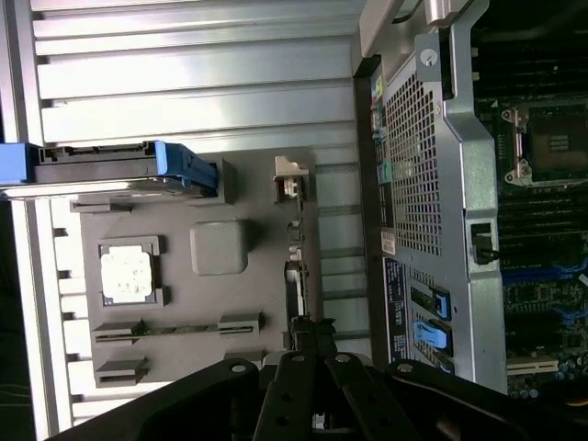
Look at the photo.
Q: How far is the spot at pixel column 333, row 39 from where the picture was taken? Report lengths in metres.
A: Looks like 0.33 m.
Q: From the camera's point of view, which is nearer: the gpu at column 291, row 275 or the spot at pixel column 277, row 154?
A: The closer one is the gpu at column 291, row 275.
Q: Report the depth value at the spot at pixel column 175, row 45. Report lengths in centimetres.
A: 33 cm from the camera.
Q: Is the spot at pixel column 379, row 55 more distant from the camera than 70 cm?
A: No
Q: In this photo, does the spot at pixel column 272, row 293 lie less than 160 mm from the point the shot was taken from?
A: No
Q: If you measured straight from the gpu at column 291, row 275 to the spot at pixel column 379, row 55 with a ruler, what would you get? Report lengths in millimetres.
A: Around 182 mm, point to point.
